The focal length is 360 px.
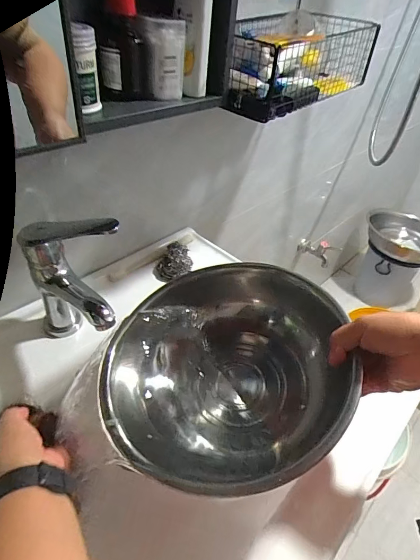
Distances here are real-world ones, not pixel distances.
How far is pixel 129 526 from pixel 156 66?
0.550 meters

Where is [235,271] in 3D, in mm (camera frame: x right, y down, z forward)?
(33, -11, 468)

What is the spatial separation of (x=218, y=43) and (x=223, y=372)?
403mm

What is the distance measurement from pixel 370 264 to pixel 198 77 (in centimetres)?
152.3

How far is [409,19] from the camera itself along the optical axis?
0.929m

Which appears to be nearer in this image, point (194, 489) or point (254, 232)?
point (194, 489)

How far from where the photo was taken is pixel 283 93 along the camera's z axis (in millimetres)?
477

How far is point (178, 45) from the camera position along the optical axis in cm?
40.0

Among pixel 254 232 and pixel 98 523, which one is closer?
pixel 98 523

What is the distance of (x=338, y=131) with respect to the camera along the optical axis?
113.5cm

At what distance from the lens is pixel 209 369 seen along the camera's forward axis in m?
0.454

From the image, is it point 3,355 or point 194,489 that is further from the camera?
point 3,355

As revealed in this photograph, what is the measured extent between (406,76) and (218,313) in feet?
3.535

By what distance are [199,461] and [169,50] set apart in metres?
0.432

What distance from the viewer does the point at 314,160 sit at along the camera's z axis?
1.200m

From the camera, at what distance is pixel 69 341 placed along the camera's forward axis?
1.594 ft

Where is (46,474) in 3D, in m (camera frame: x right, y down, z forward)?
(-0.139, 0.165, 0.305)

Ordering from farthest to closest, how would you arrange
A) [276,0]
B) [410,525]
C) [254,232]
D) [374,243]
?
[374,243] → [410,525] → [254,232] → [276,0]

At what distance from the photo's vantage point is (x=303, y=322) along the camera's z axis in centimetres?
41.1

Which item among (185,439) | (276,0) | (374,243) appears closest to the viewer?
(185,439)

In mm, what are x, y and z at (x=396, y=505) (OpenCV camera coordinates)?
(594, 716, 1144)

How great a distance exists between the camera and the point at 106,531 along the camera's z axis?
0.440 meters

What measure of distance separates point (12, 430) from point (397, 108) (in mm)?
1362
